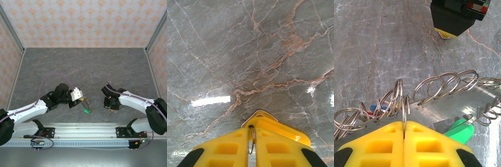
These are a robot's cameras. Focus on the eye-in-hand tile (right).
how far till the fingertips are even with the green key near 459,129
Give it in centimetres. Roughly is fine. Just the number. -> 7
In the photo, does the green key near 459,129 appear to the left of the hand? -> no
